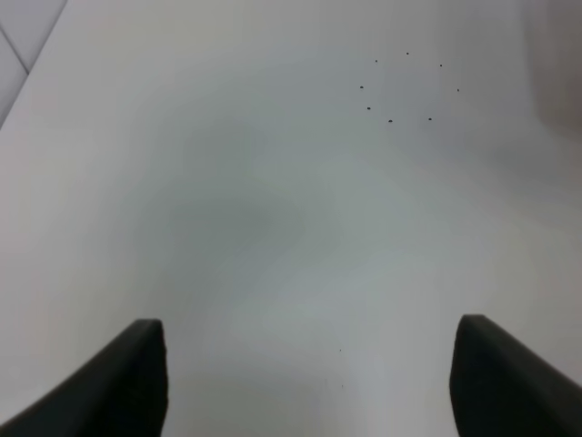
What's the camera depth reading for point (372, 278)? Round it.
about 40 centimeters

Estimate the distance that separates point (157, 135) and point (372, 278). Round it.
about 22 centimeters

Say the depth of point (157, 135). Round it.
about 47 centimeters

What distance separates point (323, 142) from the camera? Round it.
about 46 centimeters

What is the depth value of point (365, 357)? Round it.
about 37 centimeters

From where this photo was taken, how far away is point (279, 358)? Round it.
about 37 centimeters

